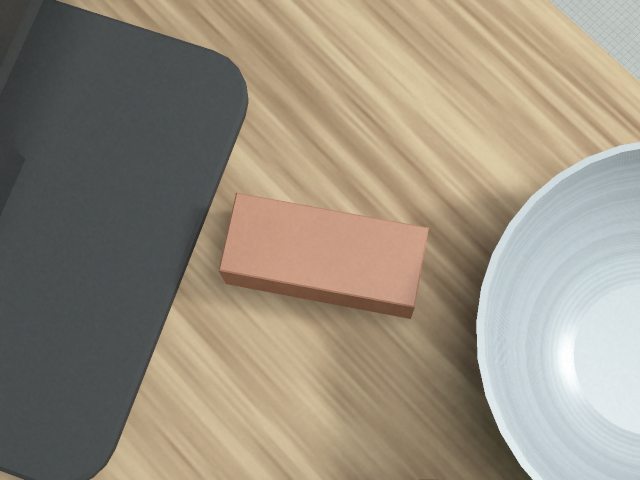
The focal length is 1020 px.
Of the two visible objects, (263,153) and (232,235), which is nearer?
(232,235)

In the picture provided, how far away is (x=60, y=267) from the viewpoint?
47.3 centimetres

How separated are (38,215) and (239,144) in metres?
0.101

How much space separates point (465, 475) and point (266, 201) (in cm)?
15.2

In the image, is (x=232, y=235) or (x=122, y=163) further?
(x=122, y=163)

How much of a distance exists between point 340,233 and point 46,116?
0.157 m

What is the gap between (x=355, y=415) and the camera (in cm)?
46.3

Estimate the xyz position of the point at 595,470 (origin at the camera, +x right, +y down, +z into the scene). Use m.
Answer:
(0.119, 0.100, 0.440)

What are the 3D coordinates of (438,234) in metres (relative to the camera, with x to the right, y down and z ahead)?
(0.056, -0.003, 0.483)

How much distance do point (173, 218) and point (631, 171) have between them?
208mm

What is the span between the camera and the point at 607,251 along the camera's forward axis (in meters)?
0.469

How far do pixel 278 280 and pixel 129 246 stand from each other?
77mm

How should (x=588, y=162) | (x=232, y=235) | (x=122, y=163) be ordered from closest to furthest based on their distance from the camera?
(x=588, y=162)
(x=232, y=235)
(x=122, y=163)

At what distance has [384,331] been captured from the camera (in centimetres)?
47.2

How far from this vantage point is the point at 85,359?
0.462m

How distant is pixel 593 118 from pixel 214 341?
21.2 centimetres

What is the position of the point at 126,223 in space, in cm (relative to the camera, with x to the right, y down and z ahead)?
(-9.1, -0.8, 47.8)

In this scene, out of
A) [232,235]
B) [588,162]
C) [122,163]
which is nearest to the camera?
[588,162]

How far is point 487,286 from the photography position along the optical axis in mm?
415

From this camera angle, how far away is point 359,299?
1.480 ft

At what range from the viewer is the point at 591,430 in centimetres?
45.3

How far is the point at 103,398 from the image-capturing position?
45.8cm
